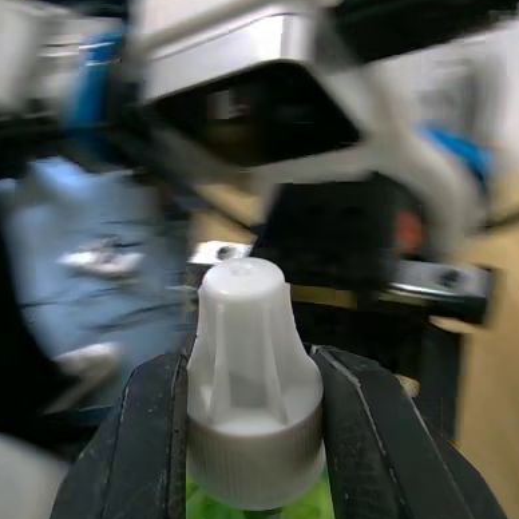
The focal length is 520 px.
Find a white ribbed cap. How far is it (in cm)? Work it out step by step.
Pixel: (256, 388)
Endpoints: (255, 258), (255, 508)
Size in the image = 508 − 258 = 250 px
Physical size ≈ 4.3 cm
Depth = focal length × physical size / size in the image = 520 × 4.3 / 250 = 8.9 cm
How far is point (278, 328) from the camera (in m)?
0.085
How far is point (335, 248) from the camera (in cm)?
12.9
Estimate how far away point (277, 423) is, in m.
0.084
